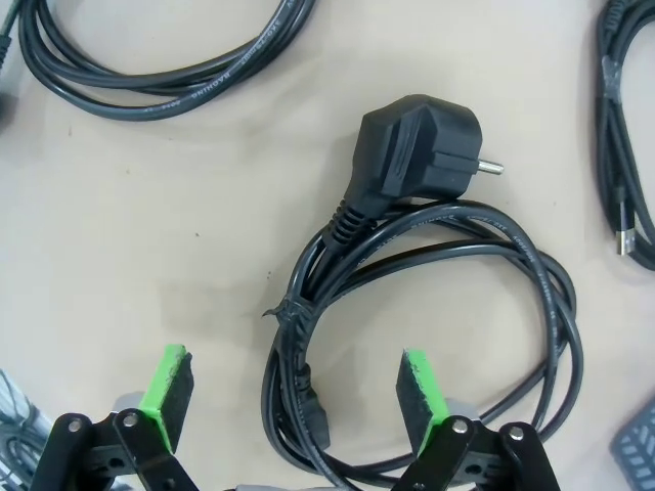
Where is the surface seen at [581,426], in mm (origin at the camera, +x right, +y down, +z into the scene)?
(171, 115, 188)

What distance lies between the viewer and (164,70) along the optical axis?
0.140m

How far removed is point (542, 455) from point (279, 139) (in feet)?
0.476

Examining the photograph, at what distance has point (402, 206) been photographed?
0.440 feet

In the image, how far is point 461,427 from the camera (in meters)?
0.090

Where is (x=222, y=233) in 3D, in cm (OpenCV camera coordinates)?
(-4.7, -0.9, 16.1)

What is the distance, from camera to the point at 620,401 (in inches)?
7.19

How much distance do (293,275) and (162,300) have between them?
0.077 m

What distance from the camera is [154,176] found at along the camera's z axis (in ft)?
0.509

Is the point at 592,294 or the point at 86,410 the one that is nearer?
the point at 592,294

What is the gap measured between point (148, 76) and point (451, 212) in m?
0.135

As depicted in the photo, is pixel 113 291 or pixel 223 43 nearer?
pixel 223 43

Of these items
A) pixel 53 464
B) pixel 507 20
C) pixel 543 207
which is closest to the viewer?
pixel 53 464

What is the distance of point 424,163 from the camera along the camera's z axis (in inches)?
4.55

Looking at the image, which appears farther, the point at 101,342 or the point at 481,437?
the point at 101,342

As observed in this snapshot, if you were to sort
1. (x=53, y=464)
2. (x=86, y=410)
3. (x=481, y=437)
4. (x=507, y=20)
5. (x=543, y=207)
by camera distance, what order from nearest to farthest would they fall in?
(x=53, y=464)
(x=481, y=437)
(x=507, y=20)
(x=543, y=207)
(x=86, y=410)

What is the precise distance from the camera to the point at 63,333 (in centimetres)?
18.5

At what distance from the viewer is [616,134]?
123 mm

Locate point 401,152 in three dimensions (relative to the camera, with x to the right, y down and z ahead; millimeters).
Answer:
(24, -33, 117)

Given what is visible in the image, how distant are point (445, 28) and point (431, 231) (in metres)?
0.089

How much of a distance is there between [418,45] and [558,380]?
0.191m

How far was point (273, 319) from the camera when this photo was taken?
173mm

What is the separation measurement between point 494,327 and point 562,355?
0.052 m
